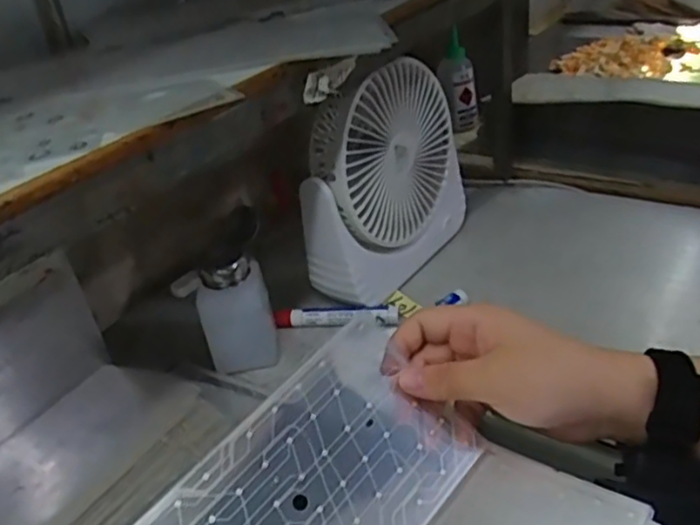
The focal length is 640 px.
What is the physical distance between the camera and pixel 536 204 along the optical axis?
72.5 cm

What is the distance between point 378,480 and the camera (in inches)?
14.28

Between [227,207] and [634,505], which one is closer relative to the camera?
[634,505]

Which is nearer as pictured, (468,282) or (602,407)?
(602,407)

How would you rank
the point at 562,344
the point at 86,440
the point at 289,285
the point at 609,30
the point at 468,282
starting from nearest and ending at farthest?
the point at 562,344, the point at 86,440, the point at 468,282, the point at 289,285, the point at 609,30

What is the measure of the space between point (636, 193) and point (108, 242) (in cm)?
59.3

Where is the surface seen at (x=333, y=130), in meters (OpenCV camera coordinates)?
(-0.013, -0.109, 0.527)

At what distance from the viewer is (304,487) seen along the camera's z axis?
0.352m

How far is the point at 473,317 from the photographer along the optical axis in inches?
15.18

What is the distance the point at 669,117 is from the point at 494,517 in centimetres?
54.6

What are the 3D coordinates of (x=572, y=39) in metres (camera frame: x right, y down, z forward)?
(0.539, -0.540, 1.540)

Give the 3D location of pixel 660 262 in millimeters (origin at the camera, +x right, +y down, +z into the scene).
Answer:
(294, 0, 600)

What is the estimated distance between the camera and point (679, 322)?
0.534m

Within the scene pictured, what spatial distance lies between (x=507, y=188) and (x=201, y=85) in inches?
18.56

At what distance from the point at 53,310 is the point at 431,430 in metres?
0.317

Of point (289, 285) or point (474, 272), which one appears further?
point (289, 285)

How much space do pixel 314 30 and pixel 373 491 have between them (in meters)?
0.310

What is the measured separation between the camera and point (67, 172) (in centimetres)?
30.3

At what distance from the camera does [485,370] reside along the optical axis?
364 mm

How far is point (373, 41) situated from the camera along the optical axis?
0.416m

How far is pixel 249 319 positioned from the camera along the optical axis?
0.536 m

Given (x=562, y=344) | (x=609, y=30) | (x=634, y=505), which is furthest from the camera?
(x=609, y=30)

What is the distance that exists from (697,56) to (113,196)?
1249mm
